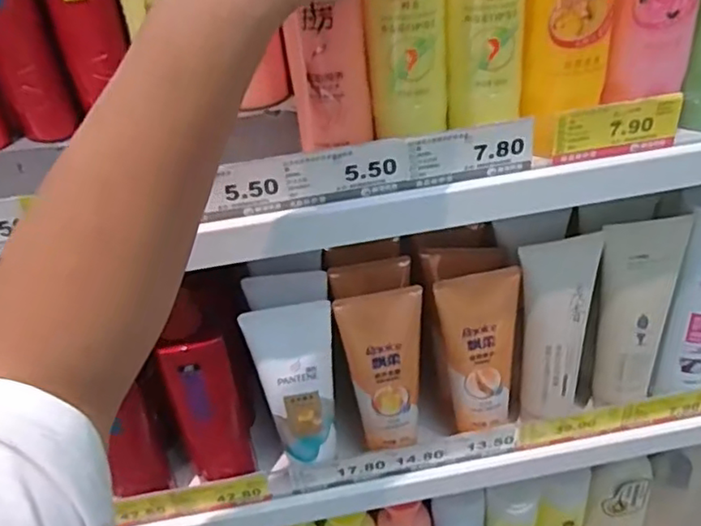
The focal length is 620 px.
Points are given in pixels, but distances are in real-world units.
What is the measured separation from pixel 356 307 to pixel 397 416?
11.9 cm

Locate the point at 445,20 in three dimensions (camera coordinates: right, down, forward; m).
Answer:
(0.061, -0.157, 0.398)

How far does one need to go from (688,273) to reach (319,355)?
0.332 m

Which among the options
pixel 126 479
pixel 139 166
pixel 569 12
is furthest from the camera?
pixel 126 479

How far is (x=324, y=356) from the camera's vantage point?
538 mm

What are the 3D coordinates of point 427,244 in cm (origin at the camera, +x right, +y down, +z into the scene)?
(7.2, -1.7, 57.6)

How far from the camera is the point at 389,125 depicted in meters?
0.430

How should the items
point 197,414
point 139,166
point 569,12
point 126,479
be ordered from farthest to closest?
point 126,479 > point 197,414 > point 569,12 > point 139,166

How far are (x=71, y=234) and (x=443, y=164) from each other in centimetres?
25.0

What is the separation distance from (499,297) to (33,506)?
39.1 cm

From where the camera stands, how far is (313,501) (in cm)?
60.4

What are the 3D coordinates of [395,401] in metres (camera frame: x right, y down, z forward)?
(0.041, 0.125, 0.556)

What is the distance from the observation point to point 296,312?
20.60 inches

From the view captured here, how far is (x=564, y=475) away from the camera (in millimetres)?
656

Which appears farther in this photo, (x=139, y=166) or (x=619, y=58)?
(x=619, y=58)

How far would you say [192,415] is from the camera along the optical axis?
527 millimetres

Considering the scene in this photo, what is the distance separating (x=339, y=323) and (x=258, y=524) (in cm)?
23.8

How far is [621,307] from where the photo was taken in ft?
1.800

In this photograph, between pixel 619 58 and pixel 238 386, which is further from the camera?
pixel 238 386

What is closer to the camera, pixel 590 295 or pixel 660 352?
pixel 590 295

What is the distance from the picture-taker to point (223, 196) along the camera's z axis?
1.374 feet

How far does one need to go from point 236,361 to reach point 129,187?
0.992ft

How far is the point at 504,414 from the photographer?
1.934 feet
